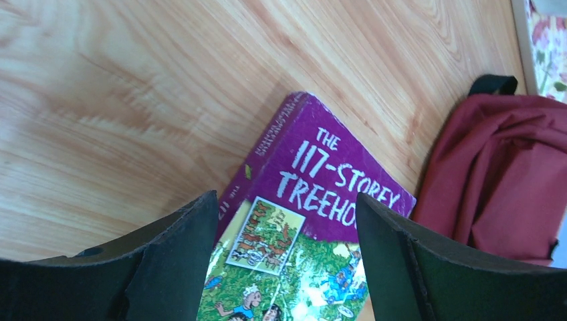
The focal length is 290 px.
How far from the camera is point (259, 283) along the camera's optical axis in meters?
0.164

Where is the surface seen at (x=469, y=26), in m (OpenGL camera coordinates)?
(0.187, 0.142, -0.295)

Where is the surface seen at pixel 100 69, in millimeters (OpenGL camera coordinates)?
(-81, 40, -123)

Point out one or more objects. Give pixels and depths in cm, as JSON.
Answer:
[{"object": "book", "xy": [321, 168], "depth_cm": 17.6}]

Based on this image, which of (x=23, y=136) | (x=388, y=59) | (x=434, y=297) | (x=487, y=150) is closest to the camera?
(x=434, y=297)

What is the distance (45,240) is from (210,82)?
0.103 meters

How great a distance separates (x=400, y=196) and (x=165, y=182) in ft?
0.562

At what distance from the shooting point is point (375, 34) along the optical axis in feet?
0.711

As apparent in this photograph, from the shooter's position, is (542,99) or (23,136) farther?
(542,99)

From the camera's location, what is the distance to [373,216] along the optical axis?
0.386 ft

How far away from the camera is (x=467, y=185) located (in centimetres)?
30.2

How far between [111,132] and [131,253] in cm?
8.0

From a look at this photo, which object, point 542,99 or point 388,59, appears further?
point 542,99

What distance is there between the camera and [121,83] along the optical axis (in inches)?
5.05

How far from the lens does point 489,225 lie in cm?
31.1

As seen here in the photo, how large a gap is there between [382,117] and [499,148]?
0.515 feet

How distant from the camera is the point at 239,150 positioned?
168 millimetres

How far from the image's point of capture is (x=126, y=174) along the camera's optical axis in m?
0.136
